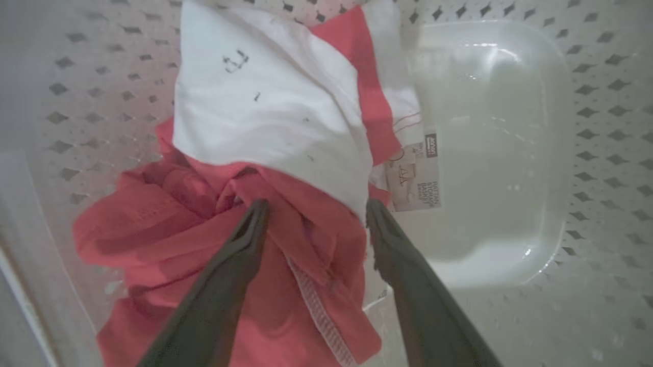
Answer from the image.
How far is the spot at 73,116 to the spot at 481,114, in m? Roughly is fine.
~0.23 metres
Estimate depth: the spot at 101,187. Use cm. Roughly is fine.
14 centimetres or so.
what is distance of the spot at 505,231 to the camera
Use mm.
Approximately 174 millimetres.
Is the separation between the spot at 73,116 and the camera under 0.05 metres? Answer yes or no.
No.
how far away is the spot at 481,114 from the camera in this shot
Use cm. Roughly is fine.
It's roughly 17 centimetres from the lens.
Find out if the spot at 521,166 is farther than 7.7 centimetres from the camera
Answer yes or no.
Yes.
